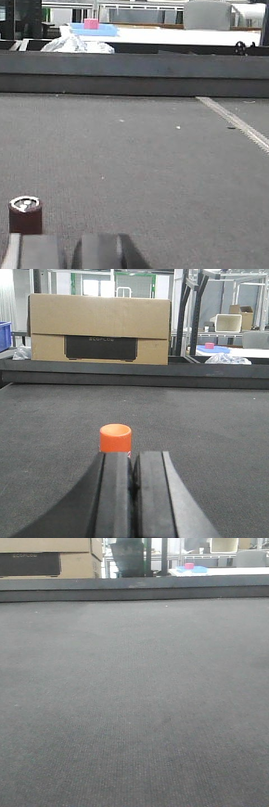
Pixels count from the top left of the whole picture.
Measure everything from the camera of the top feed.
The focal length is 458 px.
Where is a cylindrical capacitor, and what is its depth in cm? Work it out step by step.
Location: (24, 213)
Endpoints: (8, 215), (42, 215)
Size in pixels = 42 − 8 = 34 px
Actual size ≈ 2.9 cm
Depth = focal length × actual size ÷ size in pixels = 458 × 2.9 ÷ 34 = 39.1 cm
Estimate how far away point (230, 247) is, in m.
0.416
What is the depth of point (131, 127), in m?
0.730
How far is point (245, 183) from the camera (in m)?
0.549
